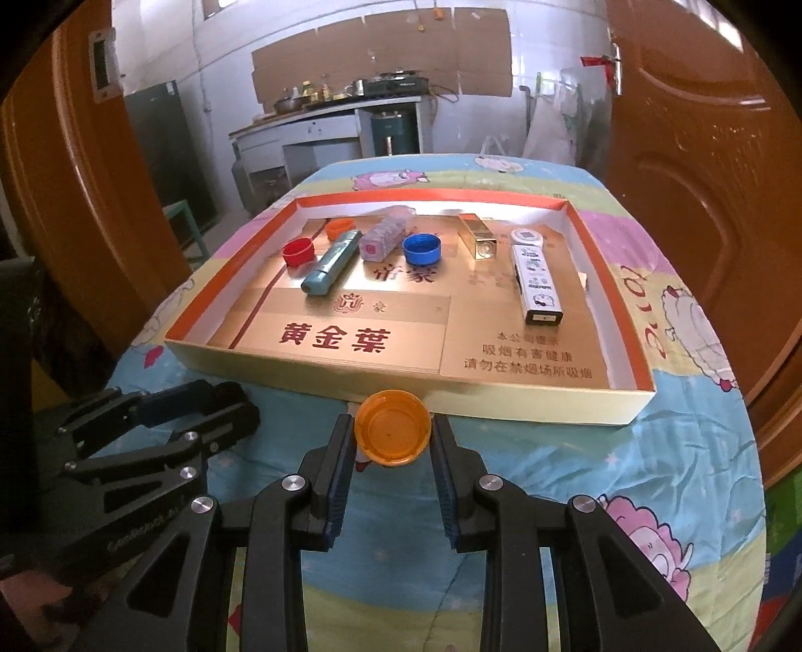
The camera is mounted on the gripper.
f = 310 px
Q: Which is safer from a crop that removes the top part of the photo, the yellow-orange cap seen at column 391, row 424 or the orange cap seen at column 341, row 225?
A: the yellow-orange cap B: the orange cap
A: A
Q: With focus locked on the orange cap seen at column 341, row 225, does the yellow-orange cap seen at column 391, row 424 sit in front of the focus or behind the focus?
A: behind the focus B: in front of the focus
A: B
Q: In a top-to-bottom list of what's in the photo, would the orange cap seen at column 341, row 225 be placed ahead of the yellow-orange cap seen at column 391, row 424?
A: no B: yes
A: B
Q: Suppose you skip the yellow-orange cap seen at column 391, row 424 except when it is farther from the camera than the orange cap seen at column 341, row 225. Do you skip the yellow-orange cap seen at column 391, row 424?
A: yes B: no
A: A
